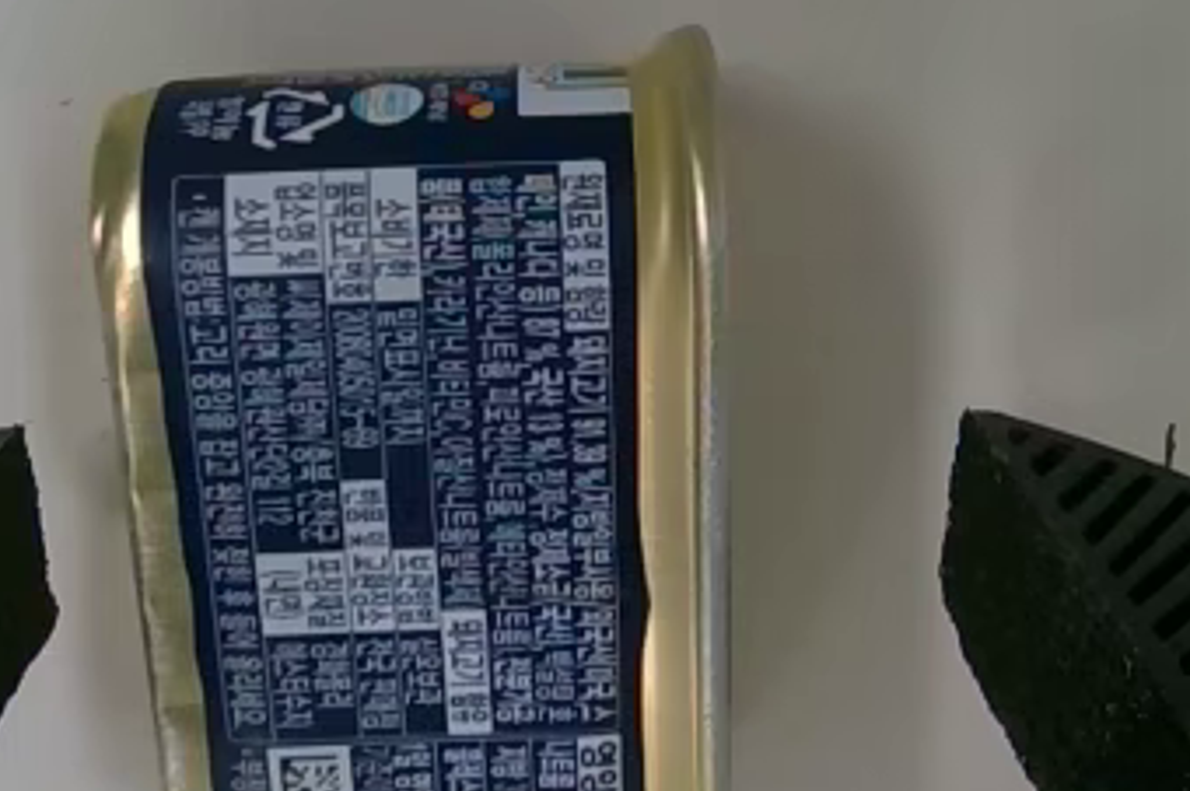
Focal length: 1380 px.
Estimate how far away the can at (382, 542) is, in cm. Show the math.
Real size: about 5.1 cm
Endpoints: (135, 546), (726, 538)
Apparent size = sqrt((726 - 135)^2 + (546 - 538)^2) = 591 px
Depth = focal length * real size / apparent size = 1380 * 5.1 / 591 = 11.9 cm
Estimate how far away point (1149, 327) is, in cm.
17.5
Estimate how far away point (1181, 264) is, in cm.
17.3
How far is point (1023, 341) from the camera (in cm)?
17.4
